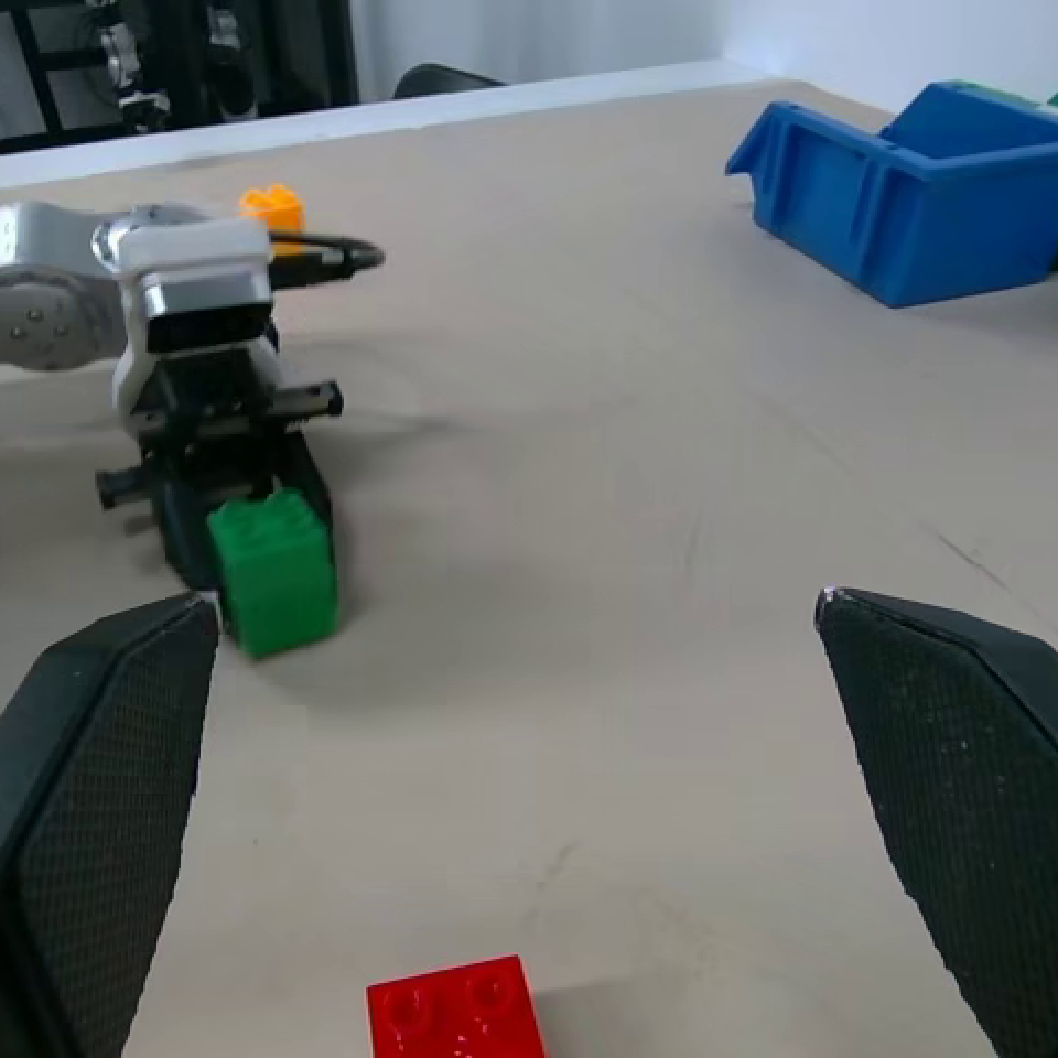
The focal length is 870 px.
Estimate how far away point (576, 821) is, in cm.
24.4
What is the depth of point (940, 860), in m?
0.078
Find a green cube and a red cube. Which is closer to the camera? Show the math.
Green cube: pixel (274, 541), depth ≈ 27.9 cm
Red cube: pixel (463, 1012), depth ≈ 16.9 cm
Compare the depths: 16.9 < 27.9
Closer: red cube
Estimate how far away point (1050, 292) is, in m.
0.486
